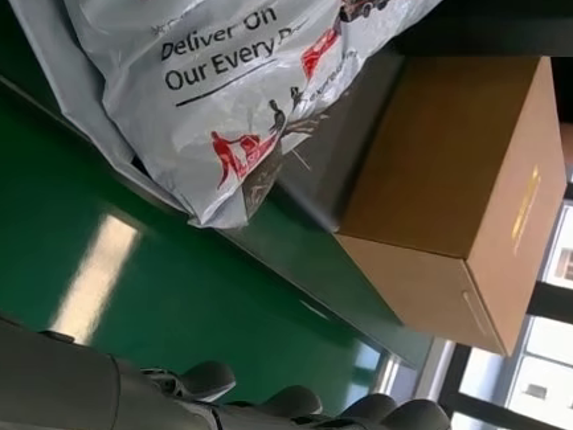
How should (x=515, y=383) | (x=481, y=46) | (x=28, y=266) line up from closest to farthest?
1. (x=28, y=266)
2. (x=481, y=46)
3. (x=515, y=383)

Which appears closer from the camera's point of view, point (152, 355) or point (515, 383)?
point (152, 355)

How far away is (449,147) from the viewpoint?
44.1cm

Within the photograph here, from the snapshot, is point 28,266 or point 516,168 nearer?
point 28,266

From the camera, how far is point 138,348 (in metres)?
0.361

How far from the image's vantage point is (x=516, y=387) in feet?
8.391

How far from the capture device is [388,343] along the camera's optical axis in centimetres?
60.4

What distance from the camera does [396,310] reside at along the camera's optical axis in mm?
582

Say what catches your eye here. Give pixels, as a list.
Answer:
- package [241, 37]

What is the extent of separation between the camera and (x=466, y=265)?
0.414m

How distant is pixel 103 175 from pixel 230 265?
126 mm

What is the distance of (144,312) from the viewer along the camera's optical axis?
0.360m

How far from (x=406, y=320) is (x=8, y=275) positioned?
42.0cm

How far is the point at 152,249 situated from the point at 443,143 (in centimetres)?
23.6

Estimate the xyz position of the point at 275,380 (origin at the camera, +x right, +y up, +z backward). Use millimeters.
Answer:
(-9, -143, -484)

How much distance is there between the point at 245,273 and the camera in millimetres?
429

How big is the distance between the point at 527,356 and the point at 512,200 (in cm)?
242.4

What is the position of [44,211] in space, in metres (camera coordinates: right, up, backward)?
(-0.125, 0.002, -0.297)
